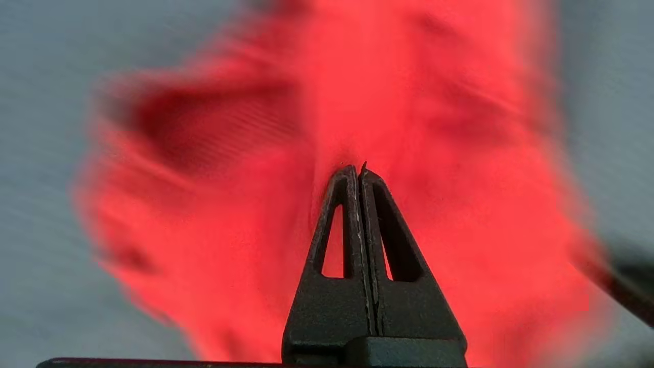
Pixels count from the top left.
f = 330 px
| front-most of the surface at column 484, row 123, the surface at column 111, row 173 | the surface at column 111, row 173 |
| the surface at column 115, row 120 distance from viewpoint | 14.4 cm |
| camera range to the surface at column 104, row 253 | 15.1 cm |
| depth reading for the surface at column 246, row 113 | 14.6 cm |
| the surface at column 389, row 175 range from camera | 16.2 cm |
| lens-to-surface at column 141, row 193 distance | 14.7 cm |
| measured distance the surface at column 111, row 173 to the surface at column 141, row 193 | 1.5 cm |
